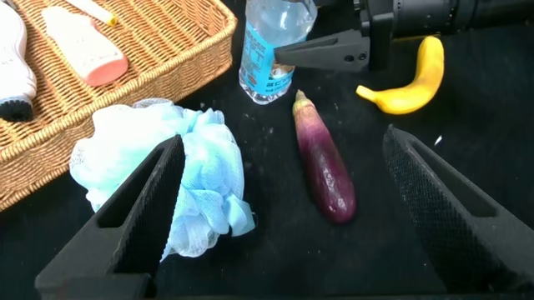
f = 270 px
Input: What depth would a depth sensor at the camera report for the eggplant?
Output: Around 28.0 centimeters.
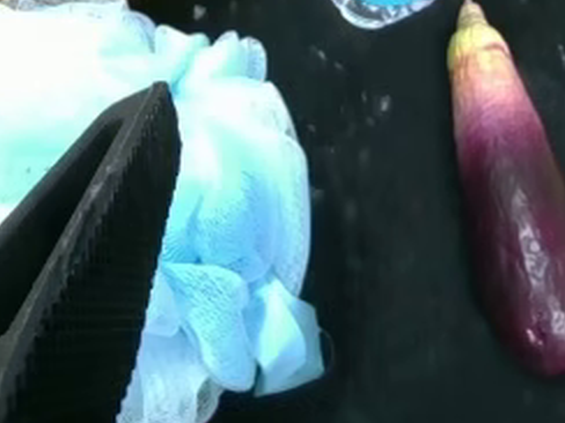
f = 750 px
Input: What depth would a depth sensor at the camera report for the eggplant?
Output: Around 28.4 centimeters.
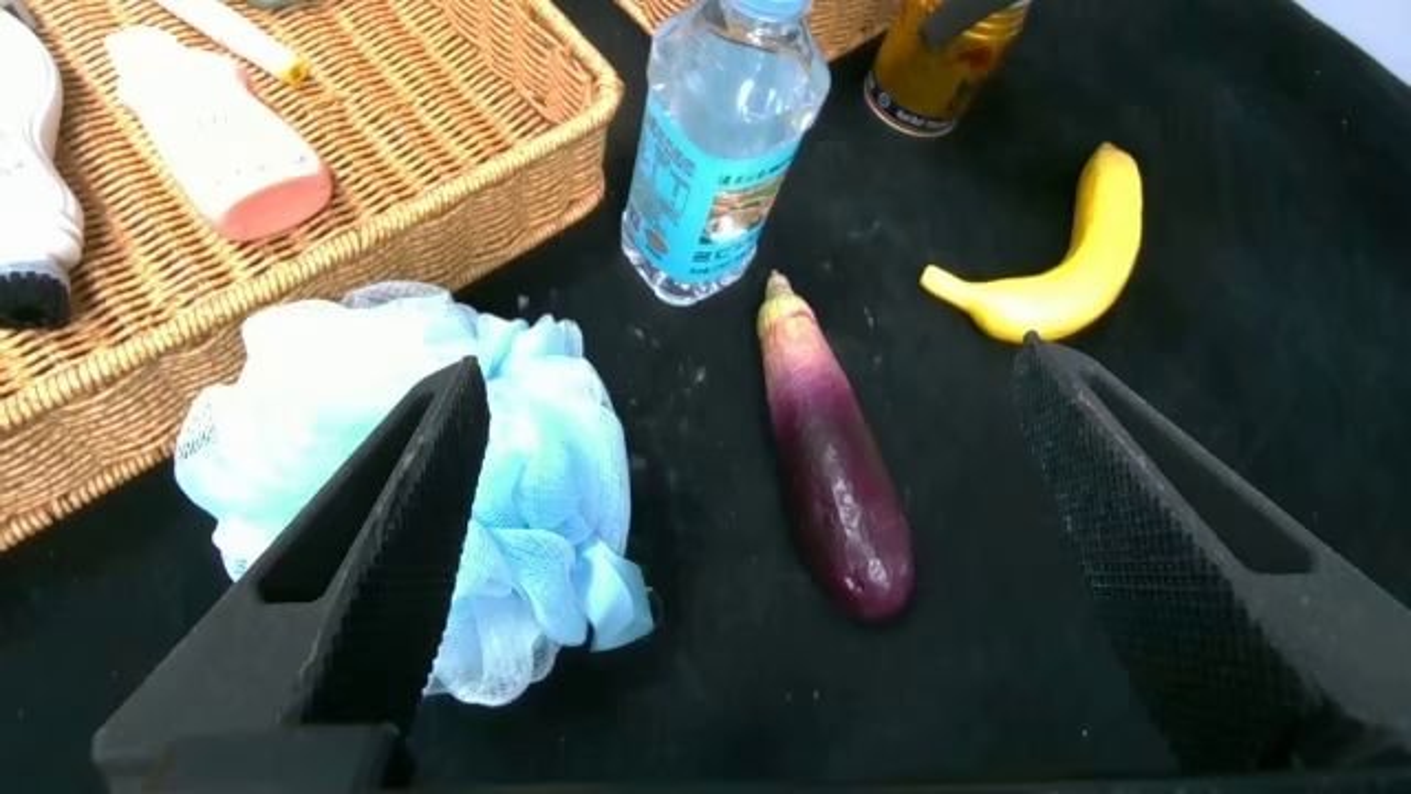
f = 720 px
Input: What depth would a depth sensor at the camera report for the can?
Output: Around 41.3 centimeters.
